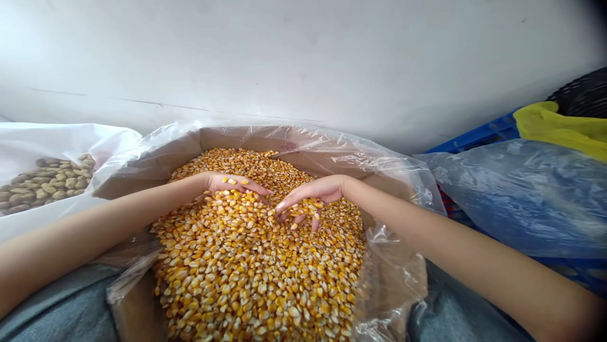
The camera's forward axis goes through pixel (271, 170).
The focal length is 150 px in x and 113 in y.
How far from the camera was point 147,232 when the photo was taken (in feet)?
0.715

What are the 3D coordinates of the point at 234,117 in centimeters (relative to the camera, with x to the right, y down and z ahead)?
(-7.9, -15.1, 32.2)

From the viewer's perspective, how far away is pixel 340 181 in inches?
8.61

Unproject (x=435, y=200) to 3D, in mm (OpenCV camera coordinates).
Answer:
(240, 59, 218)

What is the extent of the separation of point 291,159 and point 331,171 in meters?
0.111

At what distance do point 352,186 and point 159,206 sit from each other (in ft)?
0.890

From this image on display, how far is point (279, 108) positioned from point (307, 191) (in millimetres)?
264

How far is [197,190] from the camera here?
231mm

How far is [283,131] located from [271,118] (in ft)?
0.158

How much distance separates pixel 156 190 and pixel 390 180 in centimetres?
38.7

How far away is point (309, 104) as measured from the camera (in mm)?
348

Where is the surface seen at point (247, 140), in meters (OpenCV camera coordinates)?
(-0.052, -0.085, 0.332)

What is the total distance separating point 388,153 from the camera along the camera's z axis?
281 mm

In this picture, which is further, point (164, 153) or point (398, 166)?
point (398, 166)

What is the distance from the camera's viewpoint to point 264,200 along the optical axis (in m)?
0.253

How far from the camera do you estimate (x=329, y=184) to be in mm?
215

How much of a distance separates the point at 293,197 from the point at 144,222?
0.206m

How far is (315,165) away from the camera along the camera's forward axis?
391mm

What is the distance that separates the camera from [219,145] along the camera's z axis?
0.335m
